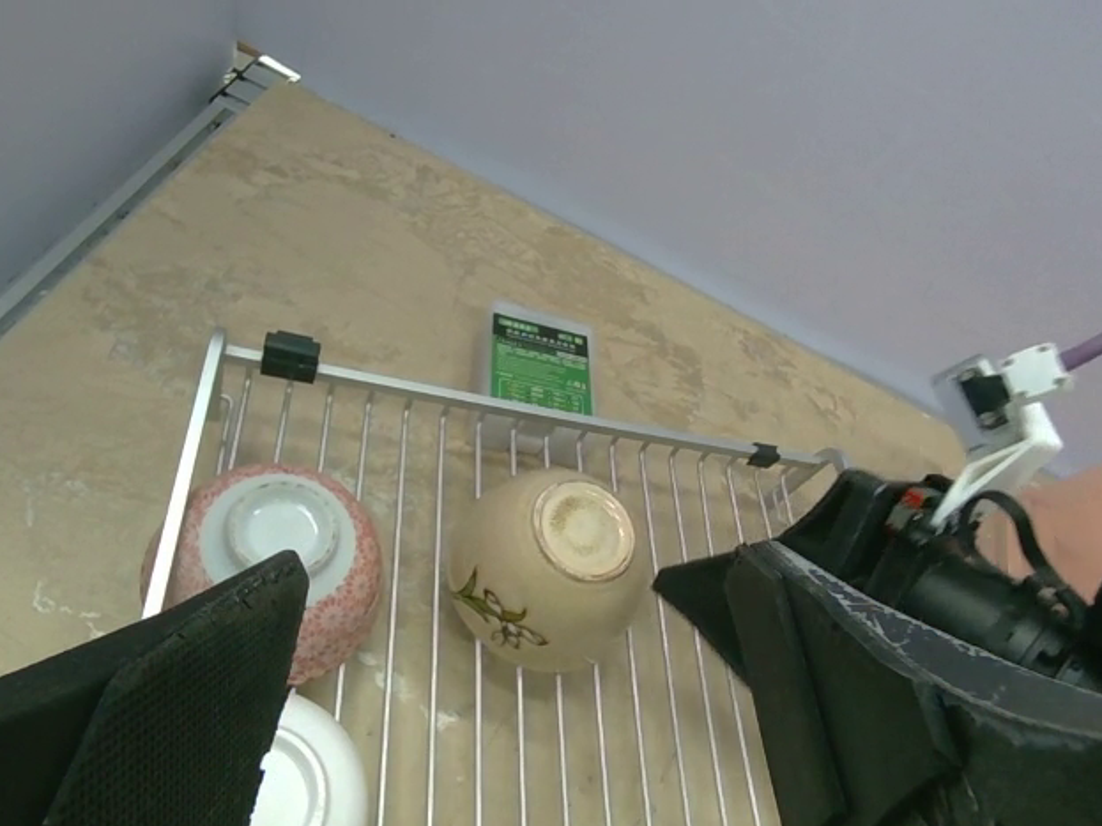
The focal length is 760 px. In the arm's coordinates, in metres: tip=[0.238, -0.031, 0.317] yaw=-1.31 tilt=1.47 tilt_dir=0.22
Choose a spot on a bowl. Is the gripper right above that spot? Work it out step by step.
Bowl: pixel (545, 579)
Spot straight below the gripper: (347, 780)
Offset right in the picture ≈ 0.080 m
Offset up in the picture ≈ 0.099 m
Picture right, in the arm's axes = (cos(yaw), sin(yaw)) = (cos(-1.31), sin(-1.31)) = (0.258, -0.966)
Picture up, in the arm's axes = (-sin(yaw), cos(yaw)) = (0.966, 0.258)
Move = offset right × picture right + offset up × picture up = 0.080 × (0.258, -0.966) + 0.099 × (0.966, 0.258) = (0.116, -0.052) m
New position = tip + move = (0.238, -0.031) + (0.116, -0.052) = (0.354, -0.083) m
Length of the move = √(0.116² + (-0.052)²) = 0.127 m
Lined up (within 0.02 m)? 0.127 ≥ 0.02, so no
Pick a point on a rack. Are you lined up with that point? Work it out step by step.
Rack: pixel (604, 756)
Spot straight below the gripper: (347, 780)
Offset right in the picture ≈ 0.157 m
Offset up in the picture ≈ 0.041 m
Picture right, in the arm's axes = (cos(yaw), sin(yaw)) = (cos(-1.31), sin(-1.31)) = (0.258, -0.966)
Picture up, in the arm's axes = (-sin(yaw), cos(yaw)) = (0.966, 0.258)
Move = offset right × picture right + offset up × picture up = 0.157 × (0.258, -0.966) + 0.041 × (0.966, 0.258) = (0.080, -0.141) m
New position = tip + move = (0.238, -0.031) + (0.080, -0.141) = (0.318, -0.172) m
Length of the move = √(0.080² + (-0.141)²) = 0.162 m
Lined up (within 0.02 m)? 0.162 ≥ 0.02, so no
